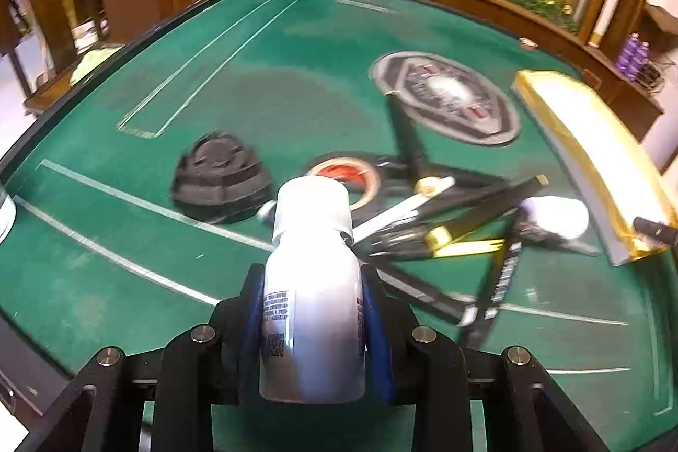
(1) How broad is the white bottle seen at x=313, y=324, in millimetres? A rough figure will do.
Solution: 32 mm.
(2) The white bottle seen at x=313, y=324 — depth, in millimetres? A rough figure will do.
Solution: 91 mm.
